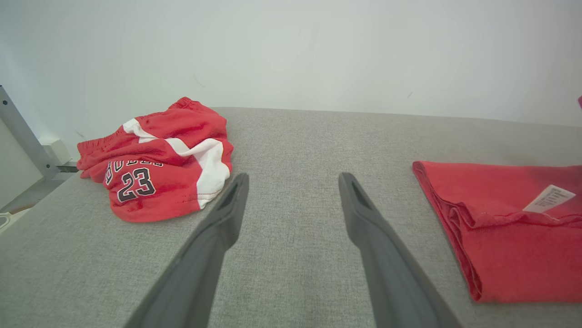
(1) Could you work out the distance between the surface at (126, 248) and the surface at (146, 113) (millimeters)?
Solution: 592mm
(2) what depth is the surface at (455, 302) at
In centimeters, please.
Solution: 15.8cm
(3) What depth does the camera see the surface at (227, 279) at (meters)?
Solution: 0.175m
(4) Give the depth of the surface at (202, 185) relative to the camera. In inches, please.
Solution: 8.7in
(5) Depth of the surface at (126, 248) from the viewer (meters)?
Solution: 0.193m
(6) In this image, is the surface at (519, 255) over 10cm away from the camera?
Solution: yes
